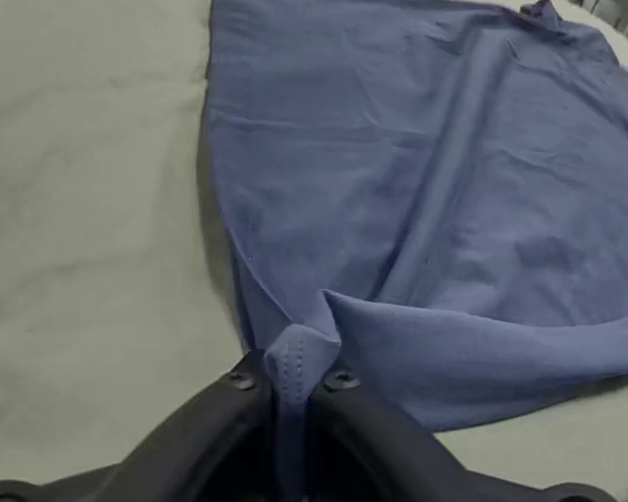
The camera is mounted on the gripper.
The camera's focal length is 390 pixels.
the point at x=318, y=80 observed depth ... 22 centimetres
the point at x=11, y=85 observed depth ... 16 centimetres
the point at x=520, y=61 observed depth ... 34 centimetres
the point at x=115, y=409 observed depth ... 10 centimetres
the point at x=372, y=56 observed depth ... 25 centimetres
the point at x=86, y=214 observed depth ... 13 centimetres
